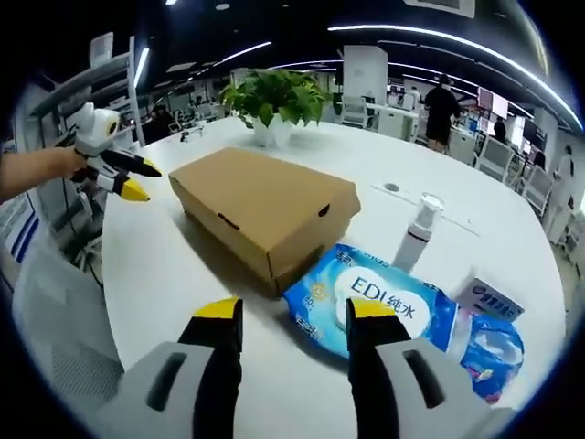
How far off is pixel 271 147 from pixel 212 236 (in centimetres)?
46.2

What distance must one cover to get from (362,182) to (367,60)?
5.632 meters

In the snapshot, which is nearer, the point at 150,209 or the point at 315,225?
the point at 315,225

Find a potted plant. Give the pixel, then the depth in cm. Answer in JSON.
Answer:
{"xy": [274, 101], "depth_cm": 52.9}

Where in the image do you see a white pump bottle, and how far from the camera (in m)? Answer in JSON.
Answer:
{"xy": [417, 233], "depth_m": 0.170}

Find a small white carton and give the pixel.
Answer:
(489, 297)

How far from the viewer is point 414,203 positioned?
1.179ft

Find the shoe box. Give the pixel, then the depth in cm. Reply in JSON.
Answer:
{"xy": [266, 211], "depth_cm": 19.6}

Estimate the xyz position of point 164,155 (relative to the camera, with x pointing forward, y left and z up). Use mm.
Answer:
(771, 640, 305)

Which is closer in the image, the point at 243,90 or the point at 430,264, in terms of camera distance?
the point at 430,264

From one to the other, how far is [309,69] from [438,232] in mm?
6629

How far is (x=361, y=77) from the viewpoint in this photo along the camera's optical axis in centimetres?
406.7

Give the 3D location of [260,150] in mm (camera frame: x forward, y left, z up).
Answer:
(649, 118, 233)

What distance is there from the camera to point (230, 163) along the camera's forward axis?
309mm

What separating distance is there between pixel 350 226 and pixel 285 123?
47.9cm

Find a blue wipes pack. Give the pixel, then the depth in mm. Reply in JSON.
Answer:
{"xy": [417, 297], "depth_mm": 157}

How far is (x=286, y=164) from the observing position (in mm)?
286

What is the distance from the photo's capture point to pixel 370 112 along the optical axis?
9.159ft

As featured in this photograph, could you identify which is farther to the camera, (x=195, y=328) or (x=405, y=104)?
(x=405, y=104)

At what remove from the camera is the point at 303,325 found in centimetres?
15.4

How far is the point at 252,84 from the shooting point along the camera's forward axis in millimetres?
469

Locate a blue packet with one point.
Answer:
(494, 343)

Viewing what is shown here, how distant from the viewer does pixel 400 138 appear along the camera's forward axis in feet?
8.050
